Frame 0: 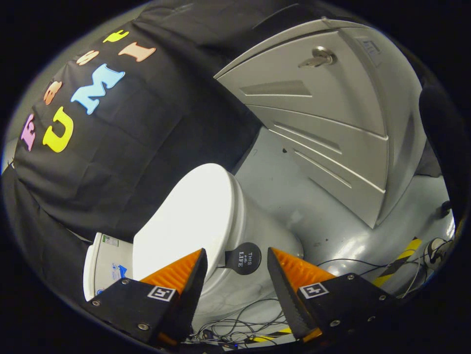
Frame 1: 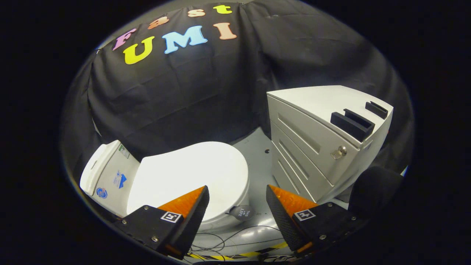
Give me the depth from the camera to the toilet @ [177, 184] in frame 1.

About 0.285 metres.

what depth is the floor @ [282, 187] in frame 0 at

About 0.674 metres.

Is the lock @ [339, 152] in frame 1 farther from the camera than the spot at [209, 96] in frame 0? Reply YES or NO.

NO.

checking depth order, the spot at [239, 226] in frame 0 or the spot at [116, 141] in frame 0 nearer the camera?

The spot at [239, 226] in frame 0.

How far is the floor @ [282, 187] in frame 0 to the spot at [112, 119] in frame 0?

About 1.094 metres.

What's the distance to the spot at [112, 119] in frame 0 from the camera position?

About 0.739 metres.

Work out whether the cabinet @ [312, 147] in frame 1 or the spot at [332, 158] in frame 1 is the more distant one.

The cabinet @ [312, 147] in frame 1.

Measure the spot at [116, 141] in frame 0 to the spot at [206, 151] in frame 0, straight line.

About 0.624 metres.

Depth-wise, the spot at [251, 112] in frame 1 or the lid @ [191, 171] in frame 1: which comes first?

The lid @ [191, 171] in frame 1.

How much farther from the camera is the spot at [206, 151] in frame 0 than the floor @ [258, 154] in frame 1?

0.155 metres.

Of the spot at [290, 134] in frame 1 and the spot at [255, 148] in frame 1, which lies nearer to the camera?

The spot at [290, 134] in frame 1.

